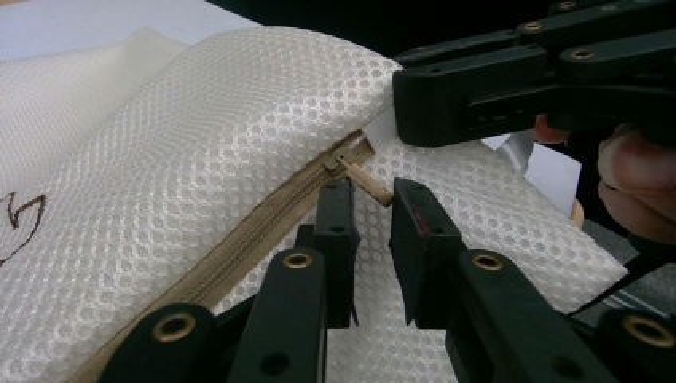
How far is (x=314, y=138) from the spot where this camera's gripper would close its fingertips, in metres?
0.031

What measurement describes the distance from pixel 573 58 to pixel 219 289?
115 mm

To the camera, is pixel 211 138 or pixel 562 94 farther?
pixel 211 138

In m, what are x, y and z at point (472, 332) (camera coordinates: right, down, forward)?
(0.025, 0.027, 0.065)

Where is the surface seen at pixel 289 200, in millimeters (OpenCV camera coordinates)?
(-16, 3, 116)

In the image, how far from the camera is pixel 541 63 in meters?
0.092

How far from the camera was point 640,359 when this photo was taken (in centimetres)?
5.1

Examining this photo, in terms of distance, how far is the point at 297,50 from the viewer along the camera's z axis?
0.137 meters

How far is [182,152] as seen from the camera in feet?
0.398

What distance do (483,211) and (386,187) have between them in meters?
0.034

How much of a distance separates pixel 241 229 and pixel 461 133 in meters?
0.073

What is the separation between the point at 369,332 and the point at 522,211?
0.206 ft

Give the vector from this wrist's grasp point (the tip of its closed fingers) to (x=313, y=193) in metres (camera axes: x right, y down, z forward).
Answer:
(-0.018, -0.007, 0.000)

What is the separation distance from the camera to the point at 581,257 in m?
0.104

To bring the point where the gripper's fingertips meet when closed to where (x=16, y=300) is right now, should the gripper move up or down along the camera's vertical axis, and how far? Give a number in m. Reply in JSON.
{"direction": "down", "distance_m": 0.027}

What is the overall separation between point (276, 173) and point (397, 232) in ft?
0.155

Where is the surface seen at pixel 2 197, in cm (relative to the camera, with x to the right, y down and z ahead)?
(-17.3, 0.3, 17.8)

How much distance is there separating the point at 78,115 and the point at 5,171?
2.26 inches

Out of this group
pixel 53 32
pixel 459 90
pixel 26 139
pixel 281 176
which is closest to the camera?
pixel 459 90

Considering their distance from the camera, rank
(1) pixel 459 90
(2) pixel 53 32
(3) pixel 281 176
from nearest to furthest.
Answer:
(1) pixel 459 90, (3) pixel 281 176, (2) pixel 53 32

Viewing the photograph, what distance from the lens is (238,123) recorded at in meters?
0.119

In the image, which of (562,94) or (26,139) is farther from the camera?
(26,139)

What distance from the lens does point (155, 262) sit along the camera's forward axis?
10.6cm

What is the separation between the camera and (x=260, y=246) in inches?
4.10

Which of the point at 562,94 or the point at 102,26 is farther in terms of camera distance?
the point at 102,26

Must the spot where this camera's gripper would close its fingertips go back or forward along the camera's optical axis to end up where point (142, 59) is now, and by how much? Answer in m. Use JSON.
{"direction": "forward", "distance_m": 0.176}

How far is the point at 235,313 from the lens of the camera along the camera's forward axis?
0.067 meters
